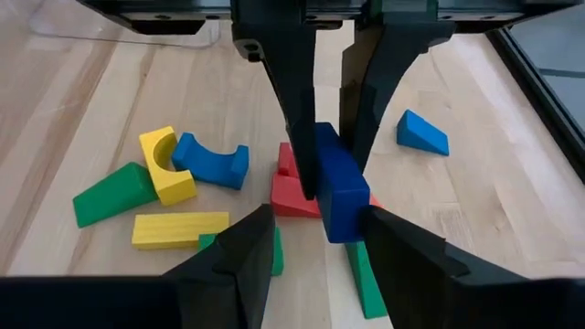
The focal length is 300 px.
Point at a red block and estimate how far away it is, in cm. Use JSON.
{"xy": [291, 194], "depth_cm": 25.1}
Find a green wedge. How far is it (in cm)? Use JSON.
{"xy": [114, 194], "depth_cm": 23.9}
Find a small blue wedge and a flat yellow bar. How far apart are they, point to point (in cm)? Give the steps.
Small blue wedge: at (422, 132), depth ≈ 31.3 cm
Flat yellow bar: at (180, 229), depth ≈ 22.8 cm
Gap in the image plane ≈ 23.9 cm
Depth gap = 31.3 − 22.8 = 8.5 cm
Straight-line distance = √(gap in the image plane² + depth gap²) = √(23.9² + 8.5²) = 25.4 cm
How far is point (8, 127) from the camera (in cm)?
27.6
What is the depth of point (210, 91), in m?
0.335
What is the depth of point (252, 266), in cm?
7.3
